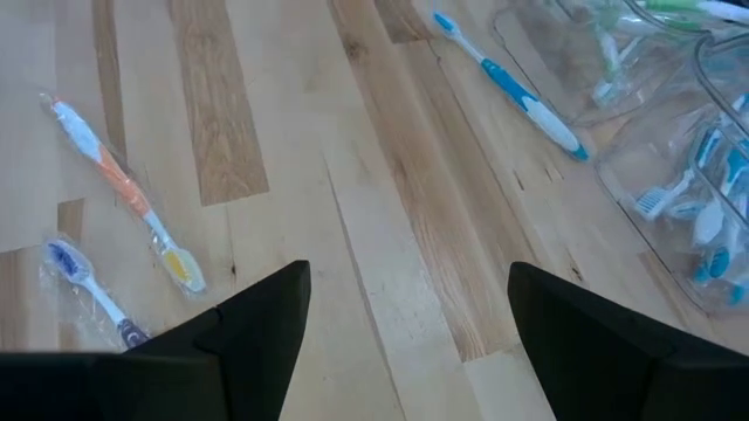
Query: Left or right of the claw is the blue toothbrush at pixel (509, 85)?
A. left
B. right
Result: B
Query: What forward advance puts the fingertips level with the blue toothbrush at pixel (509, 85)?
A. 100.8 centimeters
B. 62.6 centimeters
C. 24.1 centimeters
D. 38.8 centimeters
Result: C
